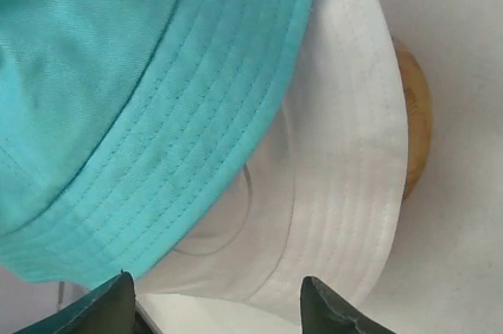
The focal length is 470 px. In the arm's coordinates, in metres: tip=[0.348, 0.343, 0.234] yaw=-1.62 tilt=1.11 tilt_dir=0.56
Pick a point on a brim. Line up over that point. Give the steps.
Brim: at (201, 109)
Where the gripper would land: (481, 250)
Error right in the image ≈ -0.023 m
Error up in the image ≈ 0.061 m
Image right, in the arm's axes = (cos(yaw), sin(yaw)) = (cos(-1.62), sin(-1.62)) = (-0.049, -0.999)
Image up, in the arm's axes = (-sin(yaw), cos(yaw)) = (0.999, -0.049)
Move = error right × image right + error up × image up = -0.023 × (-0.049, -0.999) + 0.061 × (0.999, -0.049) = (0.062, 0.020) m
New position = tip + move = (0.348, 0.343) + (0.062, 0.020) = (0.410, 0.363) m
Length of the move = √(0.062² + 0.020²) = 0.065 m
Lined up already (within 0.02 m)? 0.065 ≥ 0.02, so no
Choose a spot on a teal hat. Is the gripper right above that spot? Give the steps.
Teal hat: at (63, 97)
Where the gripper would land: (481, 250)
Error right in the image ≈ -0.048 m
Error up in the image ≈ 0.063 m
Image right, in the arm's axes = (cos(yaw), sin(yaw)) = (cos(-1.62), sin(-1.62)) = (-0.049, -0.999)
Image up, in the arm's axes = (-sin(yaw), cos(yaw)) = (0.999, -0.049)
Move = error right × image right + error up × image up = -0.048 × (-0.049, -0.999) + 0.063 × (0.999, -0.049) = (0.065, 0.045) m
New position = tip + move = (0.348, 0.343) + (0.065, 0.045) = (0.413, 0.388) m
Length of the move = √(0.065² + 0.045²) = 0.079 m
Lined up (within 0.02 m)? 0.079 ≥ 0.02, so no
